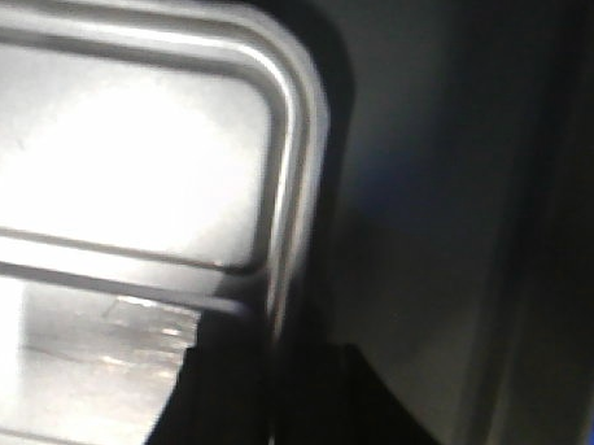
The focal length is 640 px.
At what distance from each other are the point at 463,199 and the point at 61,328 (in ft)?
0.271

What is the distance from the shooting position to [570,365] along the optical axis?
0.115 meters

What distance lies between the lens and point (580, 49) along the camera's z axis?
0.107 meters

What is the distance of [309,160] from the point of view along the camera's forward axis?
10.7 cm

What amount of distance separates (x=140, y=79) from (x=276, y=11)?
27mm

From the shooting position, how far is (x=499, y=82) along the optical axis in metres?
0.111

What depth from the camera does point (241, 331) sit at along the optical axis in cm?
11.9

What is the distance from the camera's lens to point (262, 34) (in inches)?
3.95

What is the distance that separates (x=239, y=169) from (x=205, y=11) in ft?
0.089

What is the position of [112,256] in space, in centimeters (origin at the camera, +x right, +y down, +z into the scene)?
(-3.6, 0.7, 12.3)

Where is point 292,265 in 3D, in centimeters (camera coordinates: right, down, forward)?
(-0.1, 0.8, 11.3)

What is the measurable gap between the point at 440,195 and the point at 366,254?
0.017 metres

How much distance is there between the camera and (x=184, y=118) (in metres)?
0.114

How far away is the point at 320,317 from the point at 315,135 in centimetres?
3.8

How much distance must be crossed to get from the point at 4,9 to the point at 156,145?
0.035 m

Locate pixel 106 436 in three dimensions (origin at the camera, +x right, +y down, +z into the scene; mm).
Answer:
(-41, 46, 136)

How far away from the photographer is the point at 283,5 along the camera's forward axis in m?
0.110

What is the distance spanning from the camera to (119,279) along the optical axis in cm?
12.5
